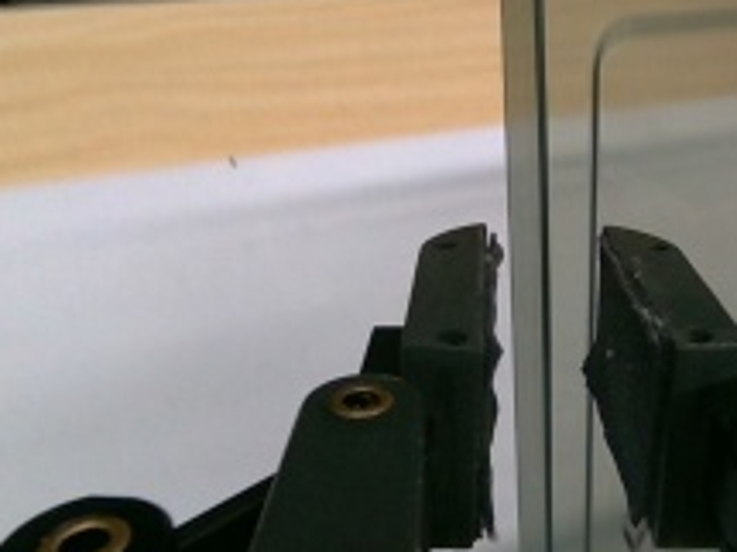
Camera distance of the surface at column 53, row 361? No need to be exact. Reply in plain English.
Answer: 0.20 m.
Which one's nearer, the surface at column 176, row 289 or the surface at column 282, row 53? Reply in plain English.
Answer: The surface at column 176, row 289 is nearer the lens.
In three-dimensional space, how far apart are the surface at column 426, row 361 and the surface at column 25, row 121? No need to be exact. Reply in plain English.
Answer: My estimate is 0.23 m.
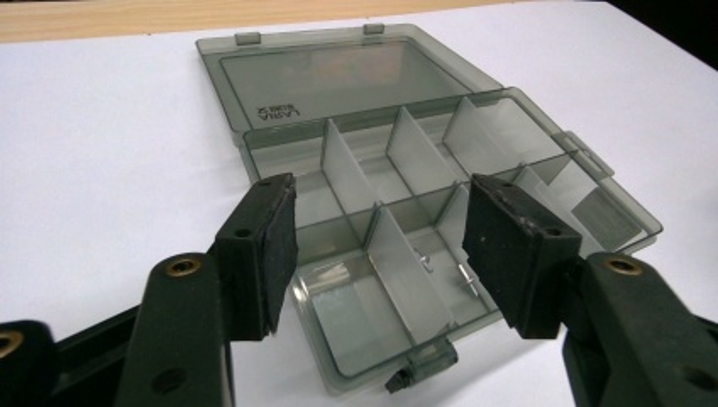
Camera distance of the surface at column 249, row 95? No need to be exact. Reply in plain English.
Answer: 0.25 m.
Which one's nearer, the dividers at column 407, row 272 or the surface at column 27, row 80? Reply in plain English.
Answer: The dividers at column 407, row 272 is nearer the lens.
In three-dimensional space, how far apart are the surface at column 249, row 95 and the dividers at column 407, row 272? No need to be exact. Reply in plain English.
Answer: My estimate is 0.17 m.
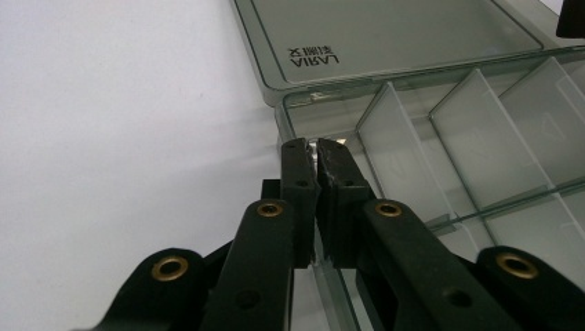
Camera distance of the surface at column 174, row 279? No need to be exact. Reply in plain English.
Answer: 0.06 m.
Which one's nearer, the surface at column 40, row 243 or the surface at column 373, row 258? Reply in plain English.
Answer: The surface at column 373, row 258 is nearer the lens.
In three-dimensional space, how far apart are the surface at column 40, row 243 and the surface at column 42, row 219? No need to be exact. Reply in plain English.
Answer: My estimate is 0.01 m.
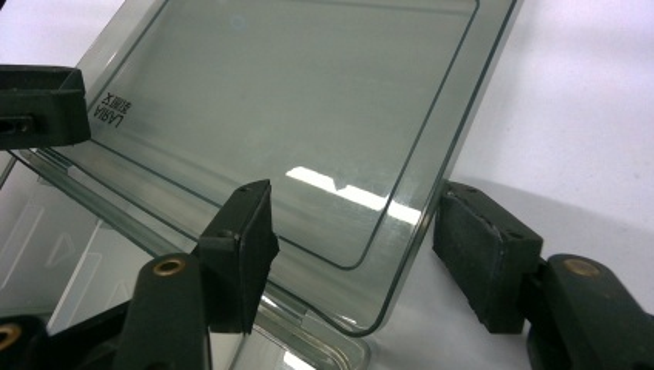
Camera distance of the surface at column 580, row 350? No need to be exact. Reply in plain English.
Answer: 0.05 m.
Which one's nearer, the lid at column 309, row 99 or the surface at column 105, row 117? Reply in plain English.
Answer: The lid at column 309, row 99 is nearer the lens.
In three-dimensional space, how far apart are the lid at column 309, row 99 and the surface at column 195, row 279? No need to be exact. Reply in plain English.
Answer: My estimate is 0.10 m.
